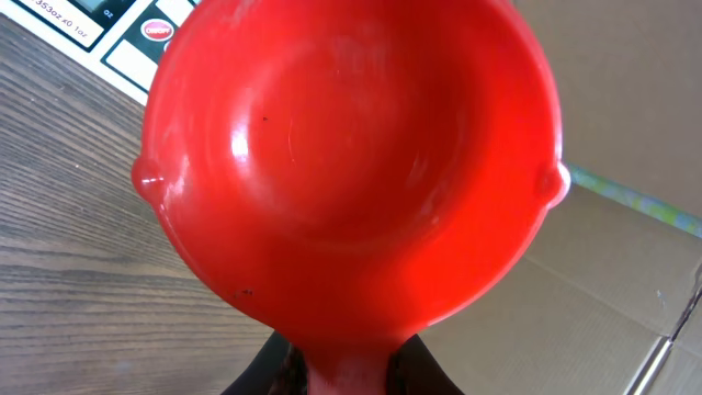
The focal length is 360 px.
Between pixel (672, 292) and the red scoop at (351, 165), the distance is 884 millimeters.
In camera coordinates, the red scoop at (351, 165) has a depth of 96 millimeters.
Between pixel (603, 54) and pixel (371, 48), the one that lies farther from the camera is pixel (603, 54).
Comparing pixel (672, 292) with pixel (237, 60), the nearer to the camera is pixel (237, 60).
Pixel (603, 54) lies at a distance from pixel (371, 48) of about 573 millimeters.
